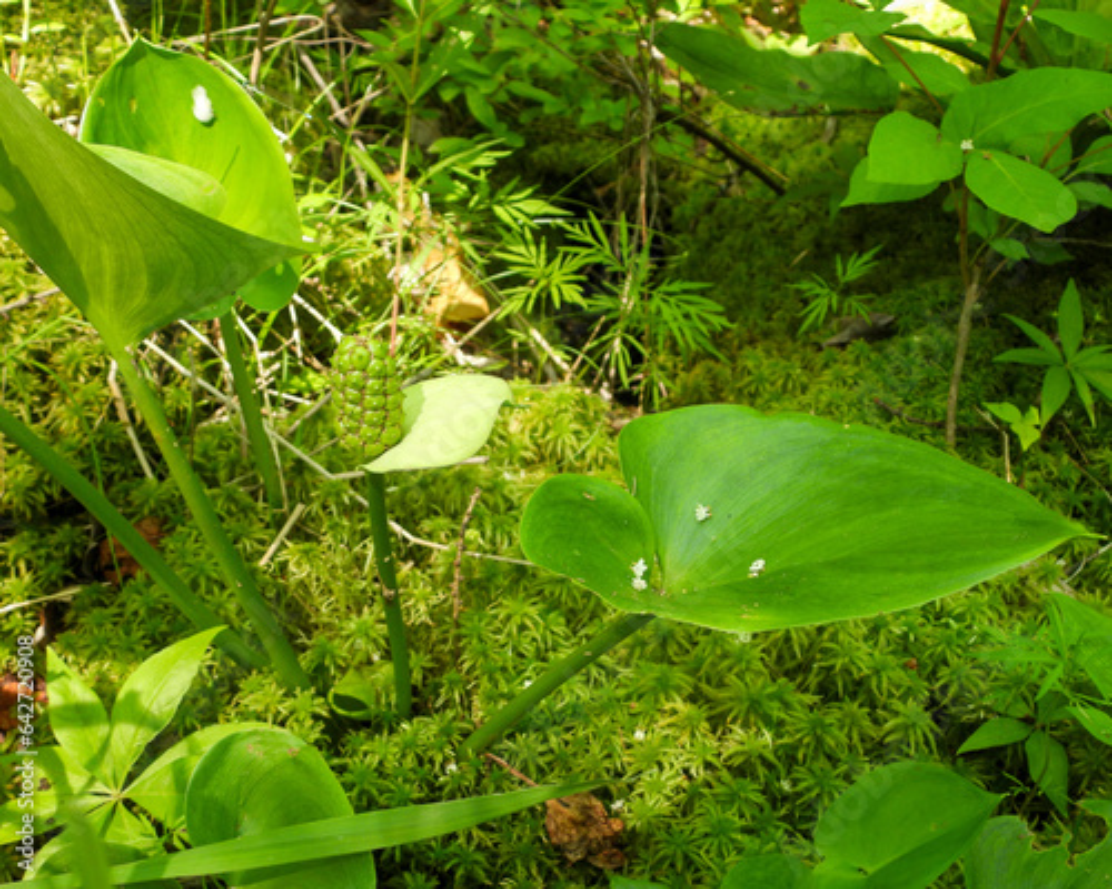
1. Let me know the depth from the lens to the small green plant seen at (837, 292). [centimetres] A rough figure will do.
32
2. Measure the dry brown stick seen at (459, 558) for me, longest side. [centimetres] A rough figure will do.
3
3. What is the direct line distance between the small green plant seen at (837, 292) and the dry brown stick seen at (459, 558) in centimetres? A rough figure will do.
15
